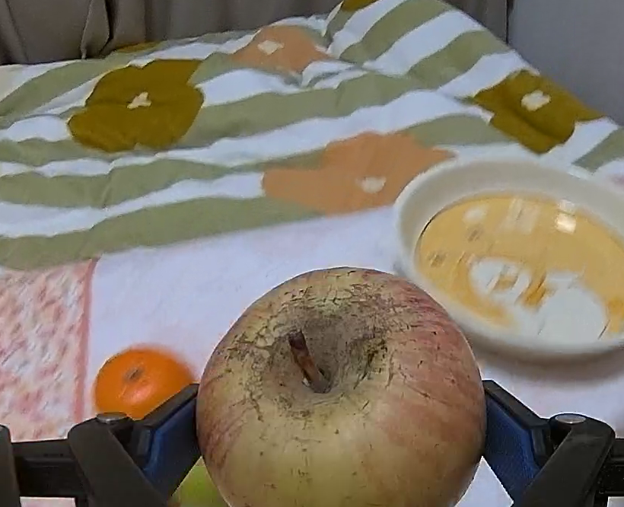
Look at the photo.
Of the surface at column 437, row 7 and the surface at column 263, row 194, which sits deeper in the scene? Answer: the surface at column 437, row 7
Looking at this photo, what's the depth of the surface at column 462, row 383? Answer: 11.5 cm
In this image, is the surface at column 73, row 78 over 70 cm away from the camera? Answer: yes
